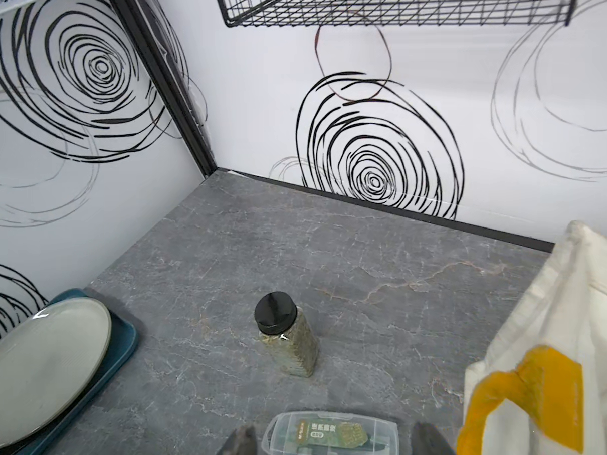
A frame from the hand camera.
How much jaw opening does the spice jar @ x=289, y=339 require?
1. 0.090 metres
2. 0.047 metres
2. 0.047 metres
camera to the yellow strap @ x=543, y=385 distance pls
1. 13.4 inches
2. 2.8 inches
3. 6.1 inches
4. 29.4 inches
3. 6.1 inches
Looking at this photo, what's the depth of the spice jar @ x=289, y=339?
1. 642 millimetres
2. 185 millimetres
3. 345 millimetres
3. 345 millimetres
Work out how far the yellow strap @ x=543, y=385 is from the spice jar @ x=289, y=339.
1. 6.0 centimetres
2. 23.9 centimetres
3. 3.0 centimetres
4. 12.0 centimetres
2. 23.9 centimetres
